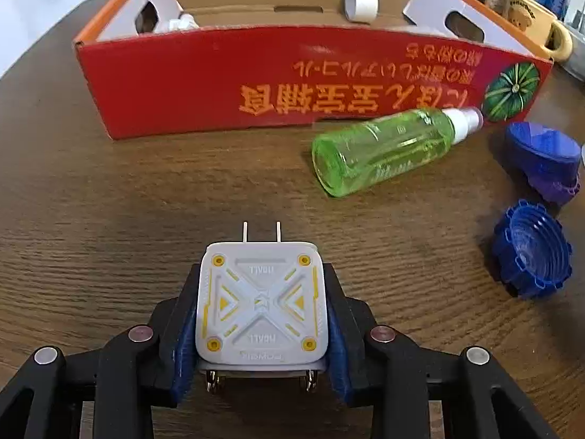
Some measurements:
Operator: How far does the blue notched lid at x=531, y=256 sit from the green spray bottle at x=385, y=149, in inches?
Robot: They're about 4.2 inches apart.
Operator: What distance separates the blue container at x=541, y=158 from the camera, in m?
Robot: Close to 0.150 metres.
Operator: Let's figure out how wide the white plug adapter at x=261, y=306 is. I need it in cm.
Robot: I'd estimate 3.8 centimetres.
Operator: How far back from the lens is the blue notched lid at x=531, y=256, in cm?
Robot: About 13.2 centimetres.
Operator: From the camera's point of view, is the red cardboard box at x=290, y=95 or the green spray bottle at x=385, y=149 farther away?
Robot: The red cardboard box is the more distant one.
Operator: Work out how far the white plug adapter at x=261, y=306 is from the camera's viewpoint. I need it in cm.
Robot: The white plug adapter at x=261, y=306 sits about 9.1 centimetres away.
